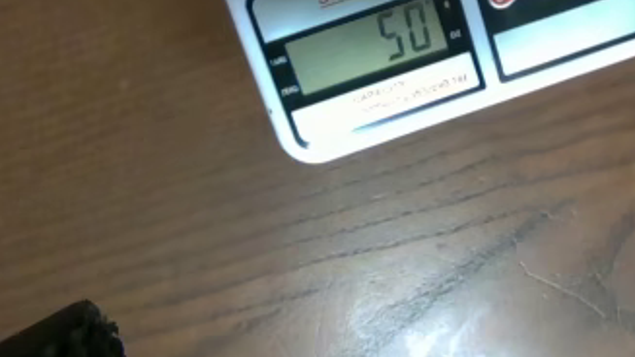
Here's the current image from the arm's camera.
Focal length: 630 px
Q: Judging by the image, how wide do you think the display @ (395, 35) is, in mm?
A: 19mm
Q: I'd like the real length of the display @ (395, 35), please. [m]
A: 0.05m
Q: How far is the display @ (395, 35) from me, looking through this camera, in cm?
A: 21cm
